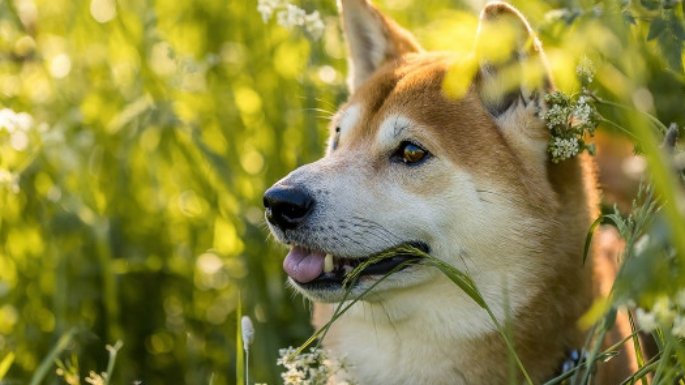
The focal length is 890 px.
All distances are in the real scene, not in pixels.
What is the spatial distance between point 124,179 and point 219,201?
0.53 metres

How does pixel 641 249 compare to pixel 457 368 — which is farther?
pixel 457 368

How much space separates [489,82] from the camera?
2.63 metres

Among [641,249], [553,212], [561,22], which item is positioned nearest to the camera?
[641,249]

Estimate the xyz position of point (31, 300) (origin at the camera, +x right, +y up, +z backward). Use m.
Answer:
(-1.15, -0.40, -3.32)

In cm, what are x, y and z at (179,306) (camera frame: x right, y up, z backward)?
(-64, -45, -352)

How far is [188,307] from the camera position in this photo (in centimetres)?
347

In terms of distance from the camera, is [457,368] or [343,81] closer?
[457,368]

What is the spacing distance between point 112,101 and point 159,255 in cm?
78

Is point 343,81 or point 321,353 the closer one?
point 321,353

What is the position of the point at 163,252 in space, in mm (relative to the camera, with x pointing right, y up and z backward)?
(-716, -240, -3579)

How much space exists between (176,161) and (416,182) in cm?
147

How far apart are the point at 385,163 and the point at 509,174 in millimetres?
364

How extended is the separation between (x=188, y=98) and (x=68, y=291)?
1.01 m

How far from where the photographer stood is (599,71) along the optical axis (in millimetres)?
2072

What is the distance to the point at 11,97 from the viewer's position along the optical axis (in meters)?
3.64

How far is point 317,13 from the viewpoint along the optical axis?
2.87 meters

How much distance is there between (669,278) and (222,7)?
9.90ft

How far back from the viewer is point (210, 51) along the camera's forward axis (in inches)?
161

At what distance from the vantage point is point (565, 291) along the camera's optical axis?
2.53 metres

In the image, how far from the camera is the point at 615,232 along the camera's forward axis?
3.44 m

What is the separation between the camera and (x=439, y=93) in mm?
2656

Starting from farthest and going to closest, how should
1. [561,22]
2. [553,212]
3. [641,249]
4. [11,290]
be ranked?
1. [11,290]
2. [553,212]
3. [561,22]
4. [641,249]
